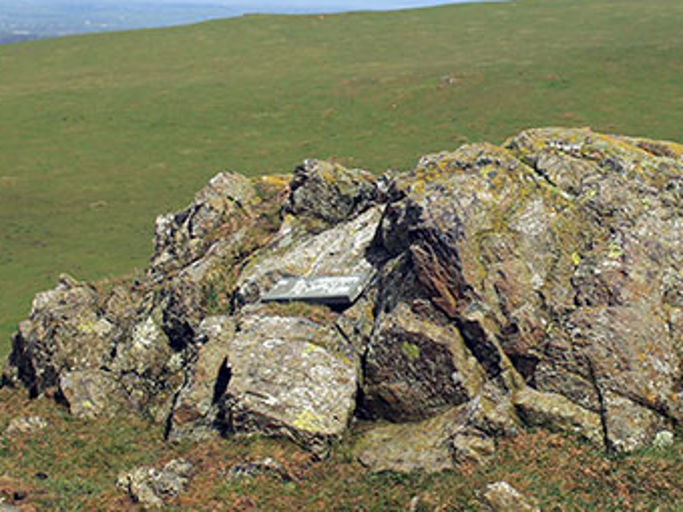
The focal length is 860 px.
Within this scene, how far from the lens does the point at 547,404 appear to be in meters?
15.8

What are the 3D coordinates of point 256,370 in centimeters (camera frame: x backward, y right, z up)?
(-1762, -169, -231)

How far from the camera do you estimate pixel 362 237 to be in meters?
21.4

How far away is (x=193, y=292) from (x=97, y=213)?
36.6 meters

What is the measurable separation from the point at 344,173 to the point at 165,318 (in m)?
6.41

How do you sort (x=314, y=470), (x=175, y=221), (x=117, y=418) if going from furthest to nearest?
(x=175, y=221)
(x=117, y=418)
(x=314, y=470)

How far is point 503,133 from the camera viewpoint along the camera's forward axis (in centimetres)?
6512

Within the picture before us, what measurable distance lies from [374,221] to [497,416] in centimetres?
734

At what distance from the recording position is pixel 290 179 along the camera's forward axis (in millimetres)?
26048

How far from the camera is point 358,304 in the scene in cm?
1908

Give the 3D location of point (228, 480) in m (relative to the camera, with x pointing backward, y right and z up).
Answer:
(-15.64, -2.00, -4.01)

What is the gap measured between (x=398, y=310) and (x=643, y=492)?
6.03 m

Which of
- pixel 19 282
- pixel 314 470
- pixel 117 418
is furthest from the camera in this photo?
pixel 19 282

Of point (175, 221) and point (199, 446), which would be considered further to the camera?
point (175, 221)

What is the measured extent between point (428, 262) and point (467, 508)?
543 cm

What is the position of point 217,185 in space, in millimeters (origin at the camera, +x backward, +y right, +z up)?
(-26431, -3671, 2114)

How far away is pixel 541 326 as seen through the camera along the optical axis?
16.4 meters

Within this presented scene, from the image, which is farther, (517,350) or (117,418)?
(117,418)

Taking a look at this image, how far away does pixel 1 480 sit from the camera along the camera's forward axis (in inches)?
639

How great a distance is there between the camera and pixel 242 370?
17707 millimetres

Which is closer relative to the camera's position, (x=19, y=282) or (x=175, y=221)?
(x=175, y=221)

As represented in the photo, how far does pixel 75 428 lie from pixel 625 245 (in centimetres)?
1295

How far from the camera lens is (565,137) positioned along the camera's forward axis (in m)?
20.3
